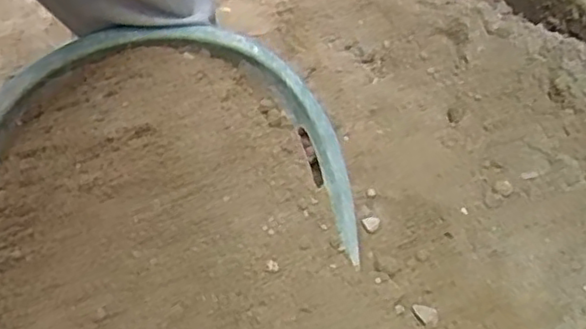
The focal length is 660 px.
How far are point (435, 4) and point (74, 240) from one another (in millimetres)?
677

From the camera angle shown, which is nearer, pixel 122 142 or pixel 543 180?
pixel 122 142

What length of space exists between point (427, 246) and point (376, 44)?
14.39 inches

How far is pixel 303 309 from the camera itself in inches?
27.36

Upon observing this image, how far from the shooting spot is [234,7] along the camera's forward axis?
1063 mm

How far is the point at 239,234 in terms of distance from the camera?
28.25 inches

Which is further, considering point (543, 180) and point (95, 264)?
point (543, 180)

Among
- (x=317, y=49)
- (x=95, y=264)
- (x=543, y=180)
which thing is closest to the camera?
(x=95, y=264)

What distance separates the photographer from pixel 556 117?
910 millimetres

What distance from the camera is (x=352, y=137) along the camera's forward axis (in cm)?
92.8

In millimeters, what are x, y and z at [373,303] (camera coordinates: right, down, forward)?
(93, 160, 763)

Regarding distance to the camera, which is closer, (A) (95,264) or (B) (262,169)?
(A) (95,264)

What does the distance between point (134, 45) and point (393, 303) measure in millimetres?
432

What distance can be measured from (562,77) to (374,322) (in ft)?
1.43

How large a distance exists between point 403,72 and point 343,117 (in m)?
0.15

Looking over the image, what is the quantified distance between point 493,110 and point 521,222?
18.7 cm

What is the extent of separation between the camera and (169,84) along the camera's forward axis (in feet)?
2.52

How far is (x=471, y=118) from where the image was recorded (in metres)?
0.95

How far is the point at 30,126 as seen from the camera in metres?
0.74

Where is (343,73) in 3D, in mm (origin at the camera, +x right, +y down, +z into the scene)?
(76, -137, 996)

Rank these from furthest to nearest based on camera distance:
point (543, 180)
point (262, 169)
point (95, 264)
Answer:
1. point (543, 180)
2. point (262, 169)
3. point (95, 264)

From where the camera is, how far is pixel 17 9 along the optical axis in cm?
101.6

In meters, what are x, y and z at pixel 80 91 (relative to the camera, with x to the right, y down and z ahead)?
(-0.241, -0.083, 0.742)
